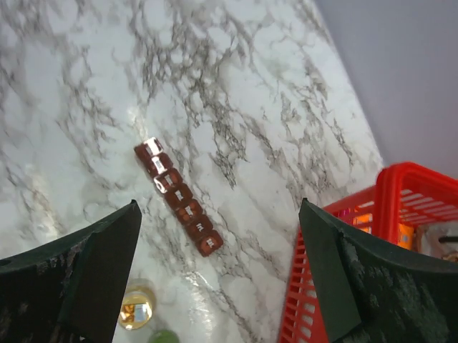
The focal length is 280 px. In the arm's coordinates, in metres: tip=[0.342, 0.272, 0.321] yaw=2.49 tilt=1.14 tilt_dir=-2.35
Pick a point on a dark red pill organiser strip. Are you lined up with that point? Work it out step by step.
Dark red pill organiser strip: at (179, 196)
Going straight down, the gripper lands at: (172, 232)
Error right in the picture ≈ 0.006 m
Error up in the picture ≈ 0.053 m
Picture right, in the arm's axes = (cos(yaw), sin(yaw)) = (cos(2.49), sin(2.49)) = (-0.795, 0.606)
Picture up, in the arm's axes = (-sin(yaw), cos(yaw)) = (-0.606, -0.795)
Move = error right × picture right + error up × picture up = 0.006 × (-0.795, 0.606) + 0.053 × (-0.606, -0.795) = (-0.037, -0.038) m
New position = tip + move = (0.342, 0.272) + (-0.037, -0.038) = (0.305, 0.234) m
Length of the move = √((-0.037)² + (-0.038)²) = 0.053 m
Lined up (within 0.02 m)? 0.053 ≥ 0.02, so no
